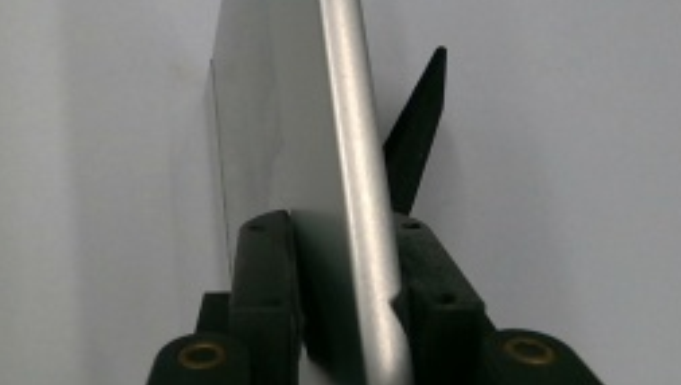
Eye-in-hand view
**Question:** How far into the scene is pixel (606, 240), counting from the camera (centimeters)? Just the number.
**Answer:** 24.9

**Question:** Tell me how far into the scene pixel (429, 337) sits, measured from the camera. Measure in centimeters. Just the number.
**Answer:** 7.5

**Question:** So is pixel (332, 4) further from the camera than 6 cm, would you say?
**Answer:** yes

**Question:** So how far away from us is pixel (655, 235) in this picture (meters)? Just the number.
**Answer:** 0.253

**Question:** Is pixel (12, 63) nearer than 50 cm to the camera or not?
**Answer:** yes

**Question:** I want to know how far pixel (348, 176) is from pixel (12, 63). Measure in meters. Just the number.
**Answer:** 0.199

